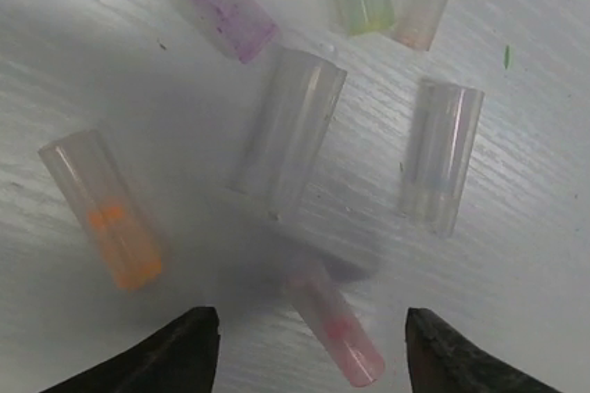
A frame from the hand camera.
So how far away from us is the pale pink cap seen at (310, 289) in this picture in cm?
15.8 cm.

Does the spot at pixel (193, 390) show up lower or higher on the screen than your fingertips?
Lower.

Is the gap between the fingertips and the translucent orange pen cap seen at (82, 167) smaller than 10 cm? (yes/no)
Yes.

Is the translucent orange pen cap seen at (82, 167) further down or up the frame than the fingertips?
Up.

